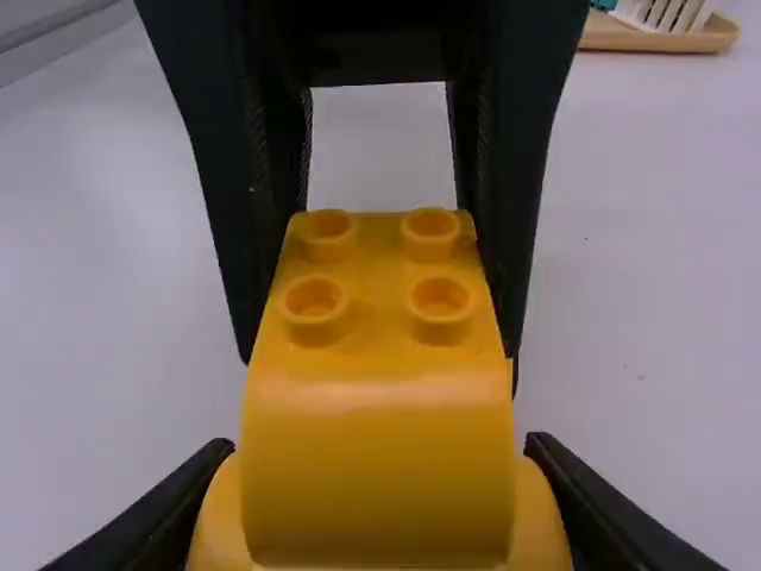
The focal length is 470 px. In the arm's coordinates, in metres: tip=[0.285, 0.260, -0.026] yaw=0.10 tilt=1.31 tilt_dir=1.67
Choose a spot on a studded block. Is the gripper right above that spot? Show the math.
Studded block: pixel (377, 386)
Going straight down, the gripper lands at: (385, 462)
Gap right in the picture ≈ -0.001 m
Gap up in the picture ≈ -0.012 m (measured in the arm's xy plane; from this camera angle, the point appears above the landing spot)
Picture right, in the arm's axes = (cos(yaw), sin(yaw)) = (cos(0.10), sin(0.10)) = (0.995, 0.100)
Picture up, in the arm's axes = (-sin(yaw), cos(yaw)) = (-0.100, 0.995)
Move = gap right * picture right + gap up * picture up = -0.001 * (0.995, 0.100) + (-0.012) * (-0.100, 0.995) = (0.000, -0.012) m
Target = tip + move = (0.285, 0.260) + (0.000, -0.012) = (0.285, 0.248) m
Distance to move = sqrt(0.000^2 + (-0.012)^2) = 0.012 m
Lined up (within 0.02 m)? 0.012 < 0.02, so yes
